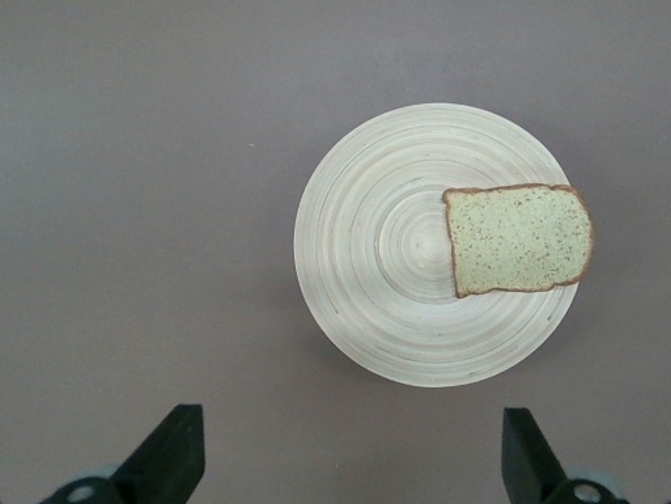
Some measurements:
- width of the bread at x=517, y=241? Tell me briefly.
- Looks like 13.2 cm.
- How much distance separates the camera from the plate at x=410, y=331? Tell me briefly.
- Somewhere near 53.5 cm.
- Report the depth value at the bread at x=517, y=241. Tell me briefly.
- I'd say 48.7 cm.
